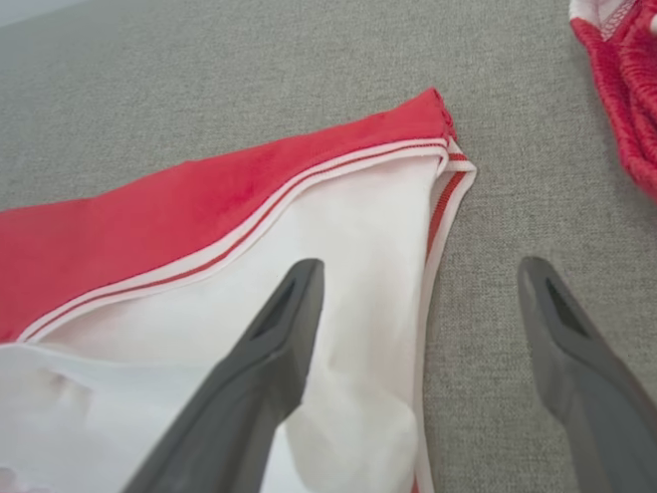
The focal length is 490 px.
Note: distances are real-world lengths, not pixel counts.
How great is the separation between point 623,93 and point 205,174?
158 millimetres

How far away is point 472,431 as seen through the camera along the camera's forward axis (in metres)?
0.136

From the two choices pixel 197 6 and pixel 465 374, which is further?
pixel 197 6

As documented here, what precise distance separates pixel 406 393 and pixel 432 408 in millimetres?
12

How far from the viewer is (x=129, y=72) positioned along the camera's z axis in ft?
0.962

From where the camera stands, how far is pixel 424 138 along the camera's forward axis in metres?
0.155

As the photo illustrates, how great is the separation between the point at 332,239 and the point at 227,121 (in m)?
0.104

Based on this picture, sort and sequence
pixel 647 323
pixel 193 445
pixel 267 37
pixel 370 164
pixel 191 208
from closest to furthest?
pixel 193 445 < pixel 647 323 < pixel 370 164 < pixel 191 208 < pixel 267 37

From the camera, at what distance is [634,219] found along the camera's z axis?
13.9cm

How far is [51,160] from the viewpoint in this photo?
278 mm

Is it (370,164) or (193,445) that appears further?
(370,164)

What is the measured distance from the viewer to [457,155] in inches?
6.69

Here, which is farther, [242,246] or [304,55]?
[304,55]

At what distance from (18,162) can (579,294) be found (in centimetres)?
28.9

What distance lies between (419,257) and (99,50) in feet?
0.905

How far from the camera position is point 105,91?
293 mm

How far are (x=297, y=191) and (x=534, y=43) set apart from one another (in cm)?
11.7

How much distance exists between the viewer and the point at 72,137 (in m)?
0.280

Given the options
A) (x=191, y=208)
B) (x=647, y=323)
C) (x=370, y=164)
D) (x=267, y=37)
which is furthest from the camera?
(x=267, y=37)

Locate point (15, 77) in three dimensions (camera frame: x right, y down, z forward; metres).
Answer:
(-0.202, -0.111, 0.357)

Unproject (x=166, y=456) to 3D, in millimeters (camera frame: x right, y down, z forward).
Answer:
(-20, 27, 69)

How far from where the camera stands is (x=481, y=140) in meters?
0.174

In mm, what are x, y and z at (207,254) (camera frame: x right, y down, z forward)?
(-40, 3, 181)
